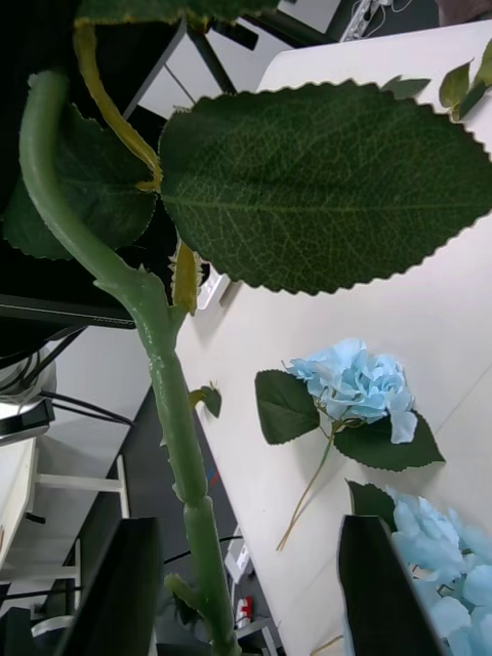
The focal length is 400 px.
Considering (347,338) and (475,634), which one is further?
(347,338)

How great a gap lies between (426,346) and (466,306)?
5.6 centimetres

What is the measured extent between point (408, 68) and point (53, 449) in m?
3.301

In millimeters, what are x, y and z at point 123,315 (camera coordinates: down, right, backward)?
(-4, -33, -114)

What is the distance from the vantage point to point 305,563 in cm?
47.8

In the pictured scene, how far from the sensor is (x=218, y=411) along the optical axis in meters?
0.742

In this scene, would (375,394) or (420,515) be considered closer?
(420,515)

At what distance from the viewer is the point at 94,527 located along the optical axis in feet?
11.225

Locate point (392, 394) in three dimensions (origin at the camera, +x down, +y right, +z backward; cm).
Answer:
(6.4, 15.0, -39.7)

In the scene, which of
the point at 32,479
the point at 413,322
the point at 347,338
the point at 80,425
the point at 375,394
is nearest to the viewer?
the point at 375,394

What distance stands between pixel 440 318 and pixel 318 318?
188mm

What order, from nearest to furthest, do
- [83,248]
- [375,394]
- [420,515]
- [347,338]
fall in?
1. [83,248]
2. [420,515]
3. [375,394]
4. [347,338]

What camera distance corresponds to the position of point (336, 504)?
1.520 feet

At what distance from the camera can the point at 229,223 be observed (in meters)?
0.065

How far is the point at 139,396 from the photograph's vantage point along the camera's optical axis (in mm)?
3169

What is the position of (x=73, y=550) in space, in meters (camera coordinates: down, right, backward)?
(2.072, -1.563, -3.725)

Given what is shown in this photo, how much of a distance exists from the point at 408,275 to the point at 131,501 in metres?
2.968

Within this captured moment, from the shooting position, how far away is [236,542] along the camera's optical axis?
1684 mm

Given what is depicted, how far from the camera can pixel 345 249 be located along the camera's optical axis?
6.4 centimetres

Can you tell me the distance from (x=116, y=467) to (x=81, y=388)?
822 mm

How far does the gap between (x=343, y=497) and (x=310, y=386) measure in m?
0.133

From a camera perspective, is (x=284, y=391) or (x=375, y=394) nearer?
(x=375, y=394)

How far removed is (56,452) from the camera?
3.118 m
